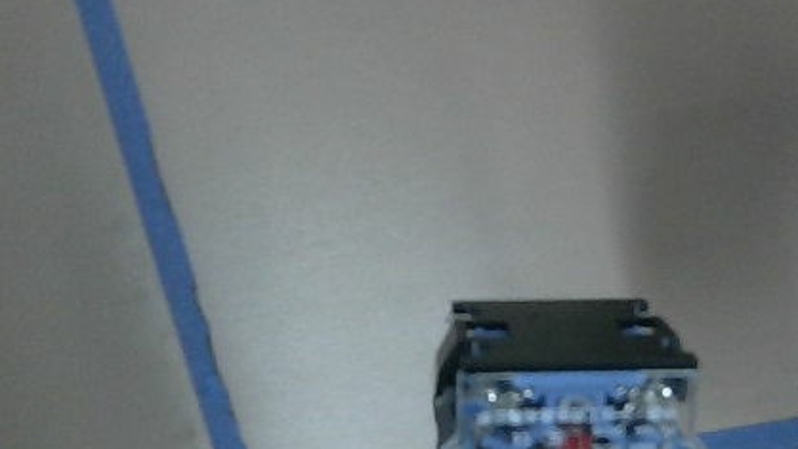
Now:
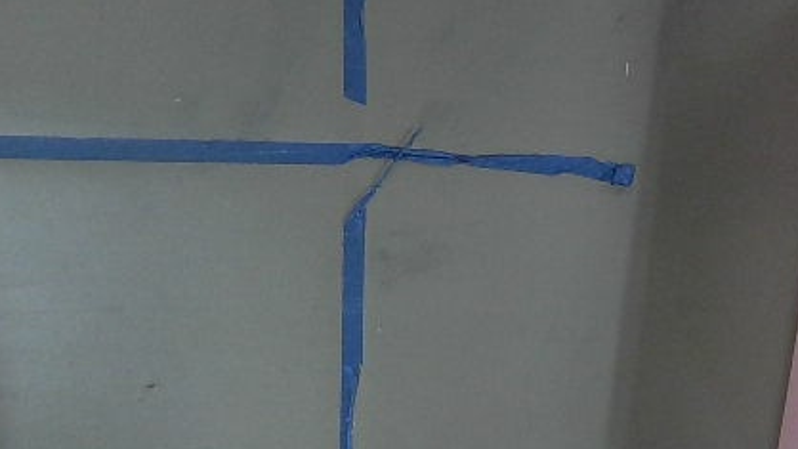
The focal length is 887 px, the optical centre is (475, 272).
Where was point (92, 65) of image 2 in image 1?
[674, 322]
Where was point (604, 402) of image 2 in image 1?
out of view
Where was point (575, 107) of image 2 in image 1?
out of view
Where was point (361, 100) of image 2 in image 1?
out of view
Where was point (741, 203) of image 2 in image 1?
out of view
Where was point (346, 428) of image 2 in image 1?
out of view
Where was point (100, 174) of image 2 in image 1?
out of view
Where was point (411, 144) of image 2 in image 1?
out of view
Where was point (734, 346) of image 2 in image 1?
out of view
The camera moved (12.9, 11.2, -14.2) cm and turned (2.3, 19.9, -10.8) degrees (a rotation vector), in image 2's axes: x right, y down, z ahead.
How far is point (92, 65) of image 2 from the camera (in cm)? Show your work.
In image 1: (674, 322)
Lens distortion: small
Corrected for the turn = (674, 322) rotated by (-2.3, -19.9, 10.8) degrees = (348, 364)
Parallax in y = 364 - 65 = 299 px
Pixels from centre = 364 - 272 = 92 px
Depth = (focal length * move down - pixels from centre * move ahead) / parallax = (887 * 11.2 - 92 * (-14.2)) / 299 = (9934.4 - (-1306.4)) / 299 = 11240.8 / 299 = 37.6 cm
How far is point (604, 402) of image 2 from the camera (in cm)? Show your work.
In image 1: out of view, so can't triangulate
Estimated depth: about 45.1 cm
